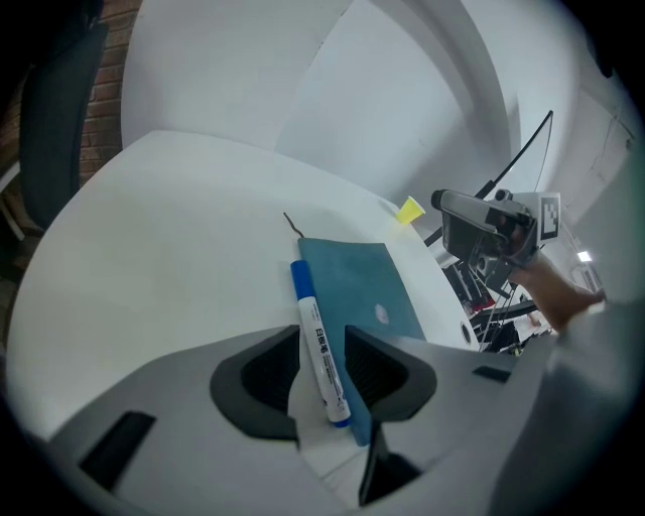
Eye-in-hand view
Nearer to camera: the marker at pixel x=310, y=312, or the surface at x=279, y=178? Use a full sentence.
Of the surface at x=279, y=178 and the marker at pixel x=310, y=312, the one nearer the lens is the marker at pixel x=310, y=312.
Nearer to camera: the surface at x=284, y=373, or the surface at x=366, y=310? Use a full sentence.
Of the surface at x=366, y=310 and the surface at x=284, y=373, the one nearer the lens is the surface at x=284, y=373.
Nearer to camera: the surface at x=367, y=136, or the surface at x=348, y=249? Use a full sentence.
Of the surface at x=348, y=249 and the surface at x=367, y=136, the one nearer the lens is the surface at x=348, y=249.
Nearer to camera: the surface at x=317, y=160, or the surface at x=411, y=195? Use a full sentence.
Of the surface at x=411, y=195 and the surface at x=317, y=160, the one nearer the lens is the surface at x=317, y=160.
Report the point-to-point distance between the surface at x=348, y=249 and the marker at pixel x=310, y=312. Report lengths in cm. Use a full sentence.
Taking depth into account, the surface at x=348, y=249 and the marker at pixel x=310, y=312 are 11.6 cm apart.
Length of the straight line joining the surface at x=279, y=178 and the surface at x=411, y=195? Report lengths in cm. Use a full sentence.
distance from the surface at x=279, y=178 to the surface at x=411, y=195 is roughly 85.0 cm
